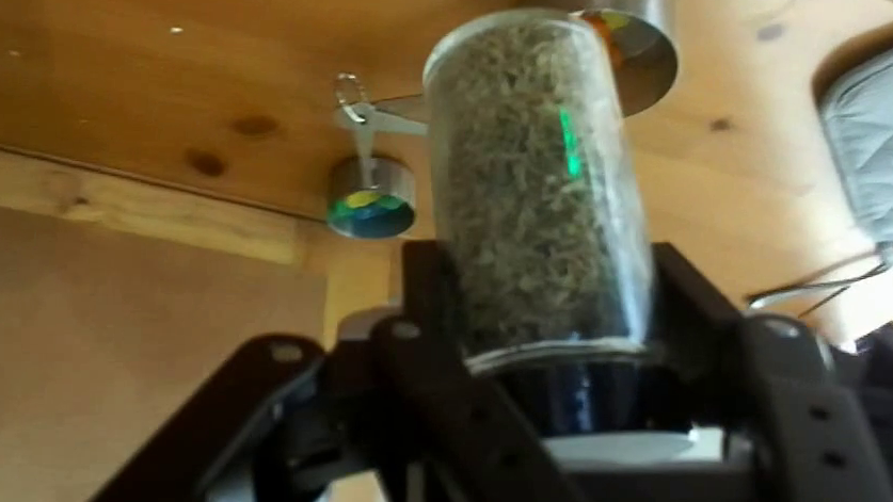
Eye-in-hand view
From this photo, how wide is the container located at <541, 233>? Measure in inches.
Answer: About 1.6 inches.
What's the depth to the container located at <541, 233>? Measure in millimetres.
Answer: About 142 millimetres.
